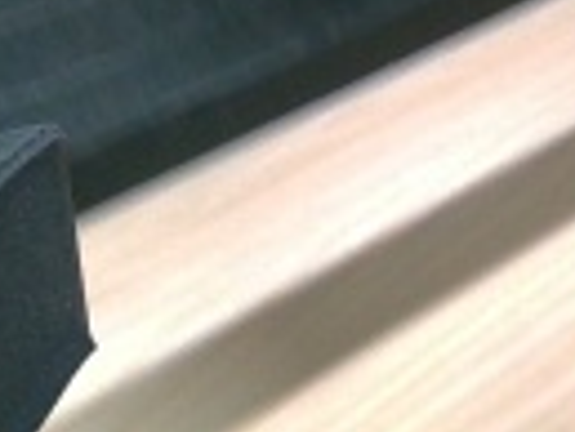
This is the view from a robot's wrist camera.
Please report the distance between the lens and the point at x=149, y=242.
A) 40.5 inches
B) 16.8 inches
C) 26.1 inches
B
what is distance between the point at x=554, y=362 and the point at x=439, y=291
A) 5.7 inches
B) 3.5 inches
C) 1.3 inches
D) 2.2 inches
D
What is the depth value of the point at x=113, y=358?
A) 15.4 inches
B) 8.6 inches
A
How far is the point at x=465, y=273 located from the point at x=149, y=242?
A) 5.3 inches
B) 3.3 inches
A
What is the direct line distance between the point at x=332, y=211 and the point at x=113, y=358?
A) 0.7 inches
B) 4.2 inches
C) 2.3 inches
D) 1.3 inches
B
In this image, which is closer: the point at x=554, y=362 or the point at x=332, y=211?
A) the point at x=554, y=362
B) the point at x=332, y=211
A
